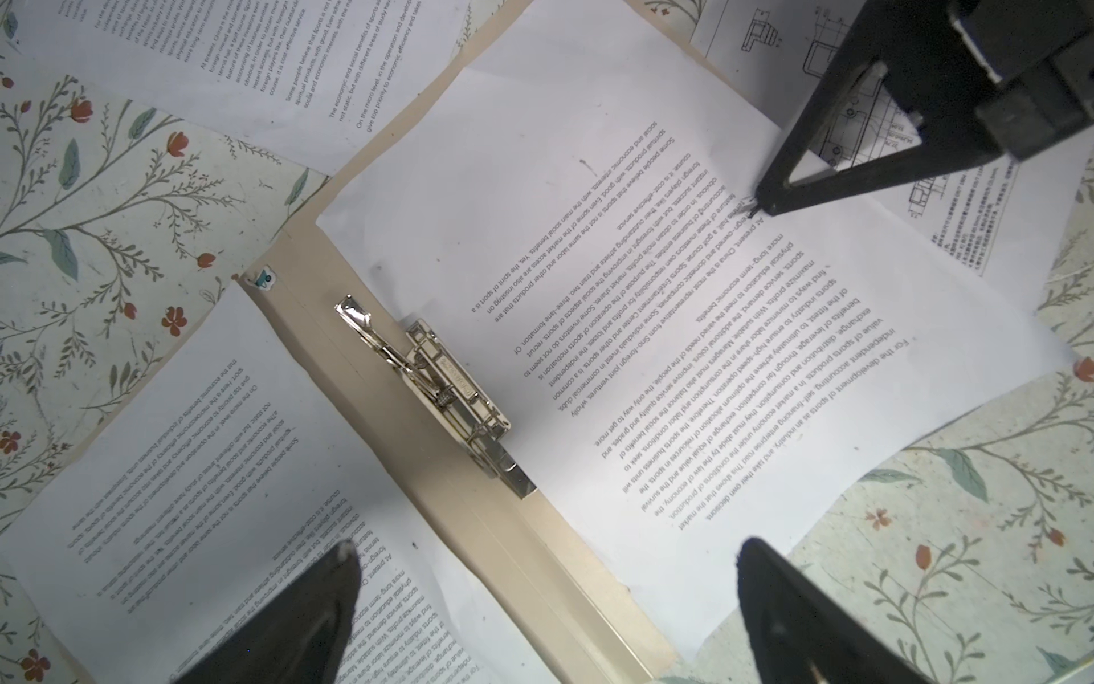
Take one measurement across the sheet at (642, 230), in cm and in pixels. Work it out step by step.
True span ≈ 29.8 cm
Edge pixels: (487, 49), (855, 479)
Apparent span = √((855 - 487)² + (479 - 49)²) = 566 px
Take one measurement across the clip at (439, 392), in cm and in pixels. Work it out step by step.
True span ≈ 2.8 cm
Edge pixels: (426, 406), (464, 370)
Apparent span = √((464 - 426)² + (406 - 370)²) = 52 px
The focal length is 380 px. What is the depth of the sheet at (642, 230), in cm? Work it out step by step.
Distance from the camera = focal length × true span / apparent span = 380 × 29.8 / 566 = 20.0 cm
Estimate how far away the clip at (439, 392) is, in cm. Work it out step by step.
Distance from the camera = focal length × true span / apparent span = 380 × 2.8 / 52 = 20.5 cm
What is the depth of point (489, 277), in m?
0.216
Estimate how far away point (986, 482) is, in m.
0.191
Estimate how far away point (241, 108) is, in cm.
24.0
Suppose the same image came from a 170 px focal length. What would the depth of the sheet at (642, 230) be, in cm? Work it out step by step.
Distance from the camera = focal length × true span / apparent span = 170 × 29.8 / 566 = 9.0 cm
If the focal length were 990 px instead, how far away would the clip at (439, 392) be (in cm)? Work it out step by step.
Distance from the camera = focal length × true span / apparent span = 990 × 2.8 / 52 = 53.3 cm
